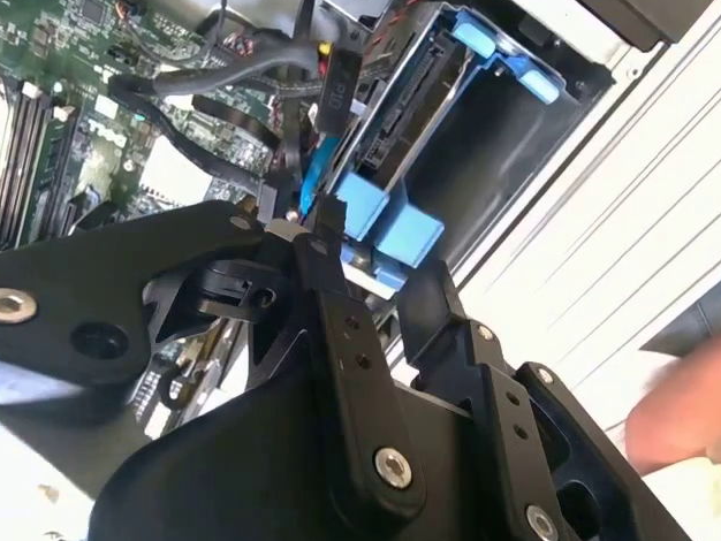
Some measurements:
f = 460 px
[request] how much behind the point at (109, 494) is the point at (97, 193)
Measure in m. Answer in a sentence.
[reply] From the viewpoint, the point at (97, 193) is farther than the point at (109, 494) by approximately 0.286 metres.
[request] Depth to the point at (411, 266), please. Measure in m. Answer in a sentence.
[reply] The z-distance from the camera to the point at (411, 266) is 0.218 metres.
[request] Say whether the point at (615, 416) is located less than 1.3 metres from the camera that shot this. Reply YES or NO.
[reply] YES
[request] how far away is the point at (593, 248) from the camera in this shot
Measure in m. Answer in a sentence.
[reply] The image puts the point at (593, 248) at a depth of 0.390 metres.
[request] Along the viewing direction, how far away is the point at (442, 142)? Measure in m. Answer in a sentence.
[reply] Seen from the camera, the point at (442, 142) lies at a depth of 0.309 metres.
